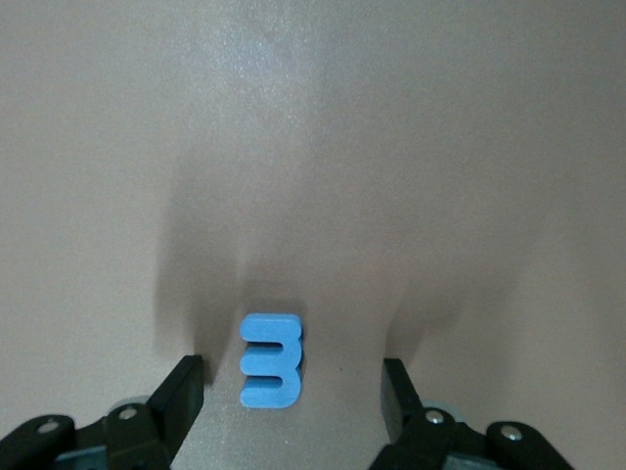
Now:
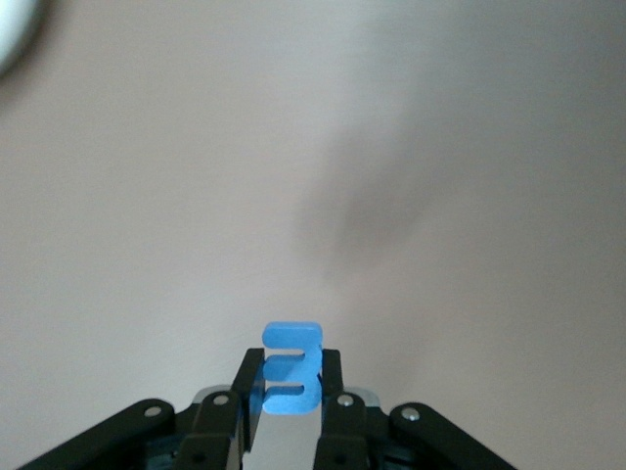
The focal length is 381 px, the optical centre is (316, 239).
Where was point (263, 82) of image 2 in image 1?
out of view
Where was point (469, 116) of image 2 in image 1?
[25, 198]
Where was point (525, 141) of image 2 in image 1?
[121, 210]
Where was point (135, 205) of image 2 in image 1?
out of view
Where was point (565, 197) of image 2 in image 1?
[209, 272]
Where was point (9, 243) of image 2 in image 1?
out of view
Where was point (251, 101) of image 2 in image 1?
out of view
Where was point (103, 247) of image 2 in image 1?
out of view
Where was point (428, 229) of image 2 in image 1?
[36, 376]
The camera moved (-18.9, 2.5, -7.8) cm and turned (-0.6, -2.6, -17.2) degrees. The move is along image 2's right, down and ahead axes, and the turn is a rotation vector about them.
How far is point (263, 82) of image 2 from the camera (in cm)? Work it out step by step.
Match in image 1: out of view, so can't triangulate
Estimated depth ≈ 23.5 cm
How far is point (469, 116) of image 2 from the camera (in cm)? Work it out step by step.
Match in image 1: (25, 198)
Lens distortion: small
Without the rotation = (25, 198) rotated by (0.6, 2.6, 17.2) degrees = (75, 116)
Parallax in x = 75 - 469 = -394 px
Pixels from centre = 75 - 316 = -241 px
Depth = (focal length · move right - pixels from centre · move ahead) / parallax = (381 · (-18.9) - (-241) · (-7.8)) / (-394) = (-7200.9 - 1879.8) / (-394) = -9080.7 / (-394) = 23.0 cm
